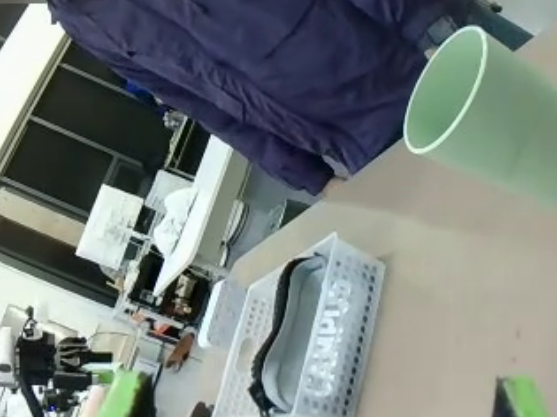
What's the camera depth reading for the basket at (328, 326) (metres)? Roughly is fine.
Answer: Around 0.68 m.
What's the distance from my viewpoint to the spot at pixel (317, 373) (metres)? Roughly is fine.
Answer: Around 0.66 m.
Is the distance from the camera to the spot at pixel (508, 241) smaller than the distance from the camera to the spot at pixel (474, 69)?
Answer: Nope.
Let me check the distance from the cup at (522, 128) to the basket at (328, 326). (Unit: metres) Roughly is fine.
Answer: Around 0.38 m.
What depth would a depth sensor at the camera report for the cup at (522, 128) (metres)? Roughly is fine.
Answer: Around 0.36 m.
Quick one: the spot at pixel (478, 32) or the spot at pixel (536, 283), which is farther out from the camera?
Answer: The spot at pixel (536, 283).
Tell which is farther away: the spot at pixel (506, 341) or the spot at pixel (428, 292).
Answer: The spot at pixel (428, 292).
